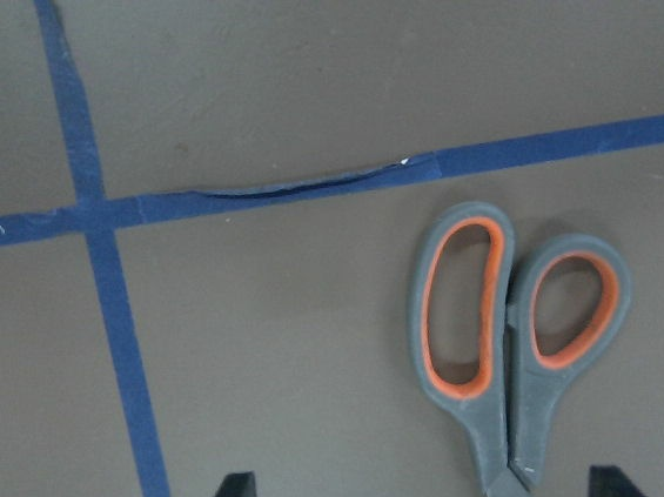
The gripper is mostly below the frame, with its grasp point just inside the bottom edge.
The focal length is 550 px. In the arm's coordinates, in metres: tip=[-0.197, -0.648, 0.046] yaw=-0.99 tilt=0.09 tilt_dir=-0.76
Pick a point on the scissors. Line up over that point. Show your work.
Scissors: pixel (508, 443)
Where the gripper would land: (401, 429)
Error right in the image ≈ 0.039 m
Error up in the image ≈ -0.006 m
Image right, in the arm's axes = (cos(yaw), sin(yaw)) = (cos(-0.99), sin(-0.99)) = (0.549, -0.836)
Image up, in the arm's axes = (-sin(yaw), cos(yaw)) = (0.836, 0.549)
Move = error right × image right + error up × image up = 0.039 × (0.549, -0.836) + (-0.006) × (0.836, 0.549) = (0.016, -0.036) m
Goal = tip + move = (-0.197, -0.648) + (0.016, -0.036) = (-0.181, -0.684) m
Distance to move = √(0.016² + (-0.036)²) = 0.039 m
Lined up before moving (within 0.02 m)? 0.039 ≥ 0.02, so no
